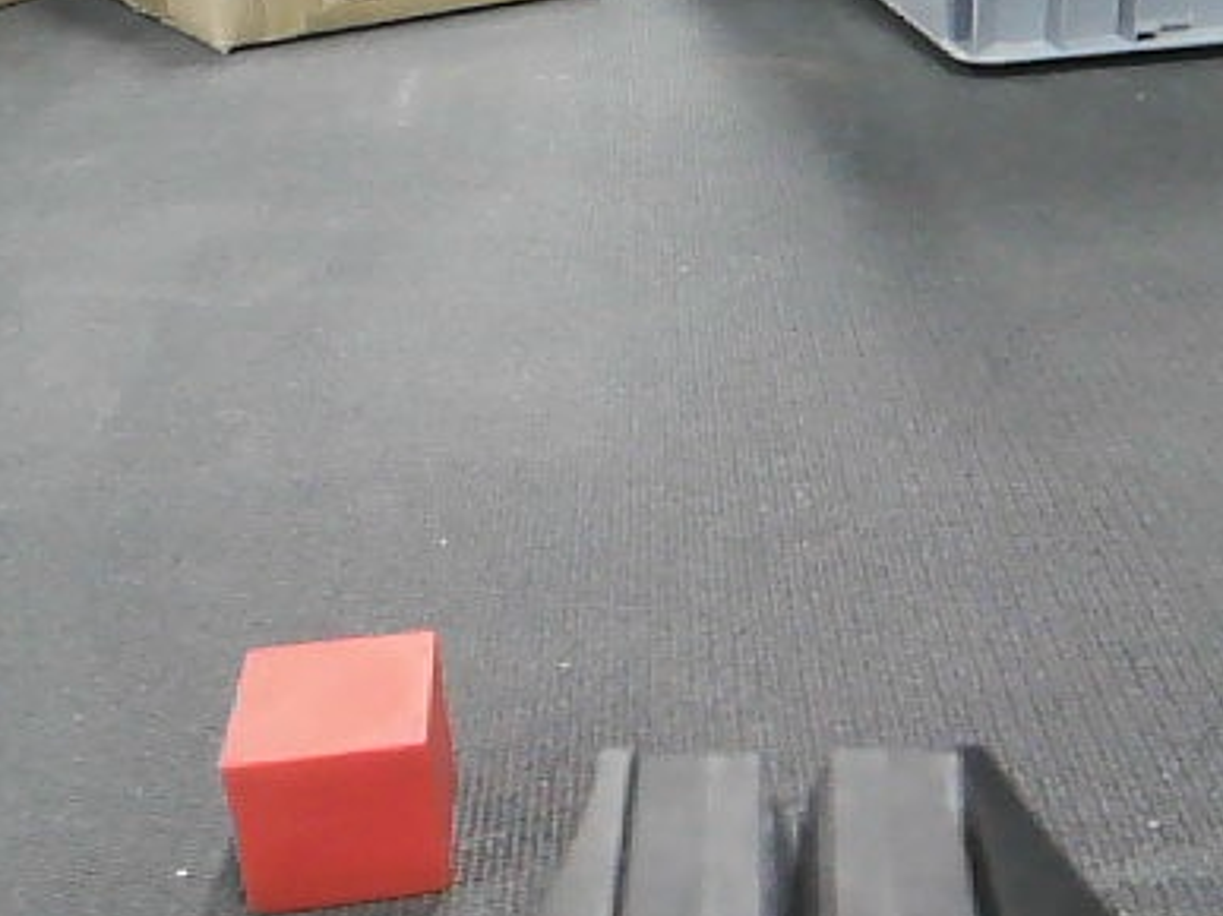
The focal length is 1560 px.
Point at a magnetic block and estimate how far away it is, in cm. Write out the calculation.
Pixel: (339, 753)
Edges: (325, 642), (352, 903)
Apparent size = sqrt((352 - 325)^2 + (903 - 642)^2) = 262 px
Real size: about 4.8 cm
Depth = focal length * real size / apparent size = 1560 * 4.8 / 262 = 28.6 cm
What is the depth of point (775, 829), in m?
0.101
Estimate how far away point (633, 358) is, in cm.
50.1
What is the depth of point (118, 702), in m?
0.350
